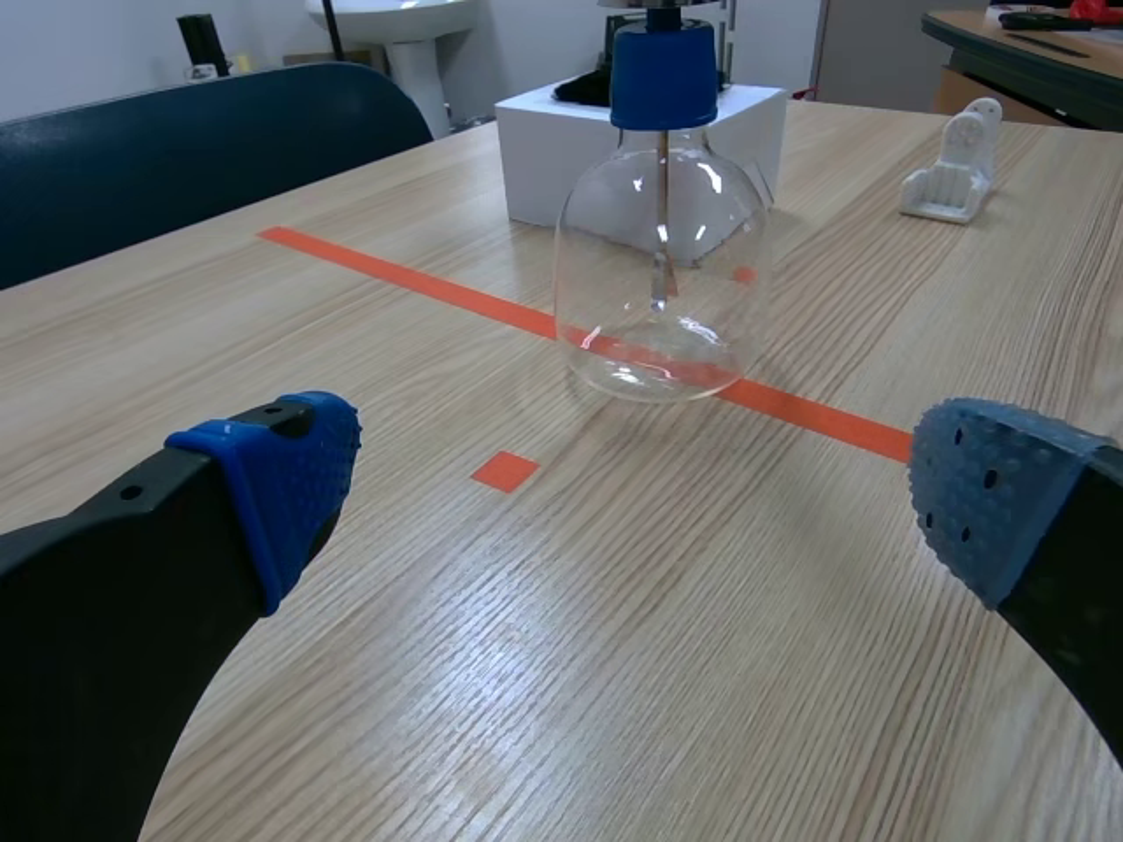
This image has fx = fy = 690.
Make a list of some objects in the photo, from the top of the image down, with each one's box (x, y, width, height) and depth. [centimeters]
1. dark blue chair: [0, 63, 432, 226], 50.8 cm
2. white box: [497, 82, 291, 144], 43.5 cm
3. white plastic bracket: [900, 98, 102, 127], 44.0 cm
4. clear glass flask: [554, 128, 216, 274], 24.8 cm
5. orange tape strip: [260, 228, 652, 235], 27.1 cm
6. orange tape square: [472, 451, 67, 42], 26.7 cm

